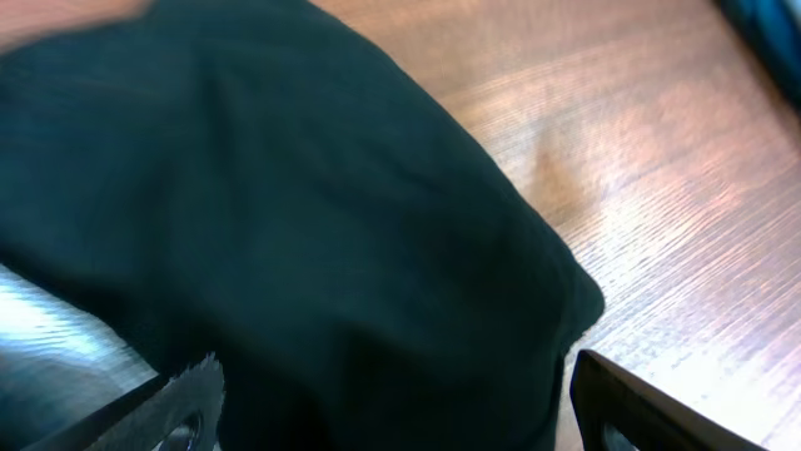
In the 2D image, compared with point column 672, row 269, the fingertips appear lower.
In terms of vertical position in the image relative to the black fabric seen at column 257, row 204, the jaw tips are further down.
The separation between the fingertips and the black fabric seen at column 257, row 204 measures 13.3 centimeters.
